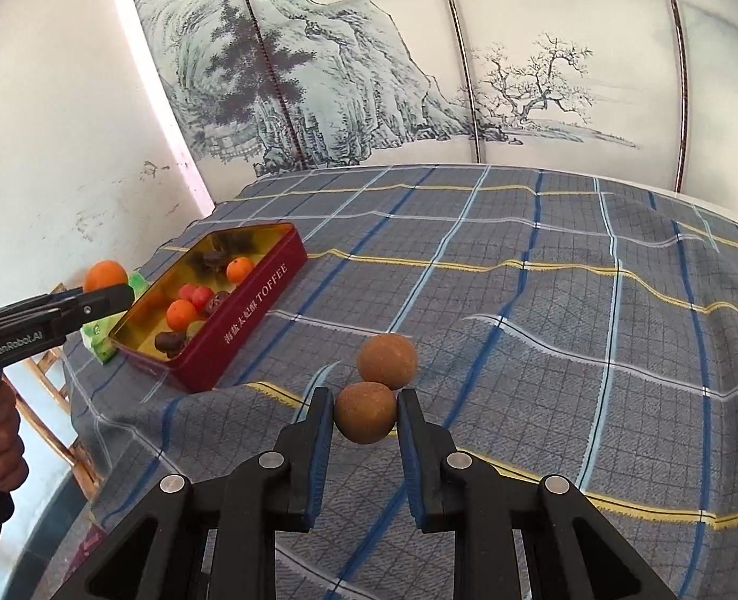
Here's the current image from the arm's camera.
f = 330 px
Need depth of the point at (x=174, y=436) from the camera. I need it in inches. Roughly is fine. 9 in.
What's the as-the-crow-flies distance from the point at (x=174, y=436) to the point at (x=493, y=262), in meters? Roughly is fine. 0.35 m.
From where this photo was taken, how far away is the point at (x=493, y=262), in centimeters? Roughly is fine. 33 cm.
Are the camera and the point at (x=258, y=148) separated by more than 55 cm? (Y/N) Y.
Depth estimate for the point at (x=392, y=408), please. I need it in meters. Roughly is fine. 0.11 m.
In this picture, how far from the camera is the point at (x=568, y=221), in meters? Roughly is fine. 0.36 m.
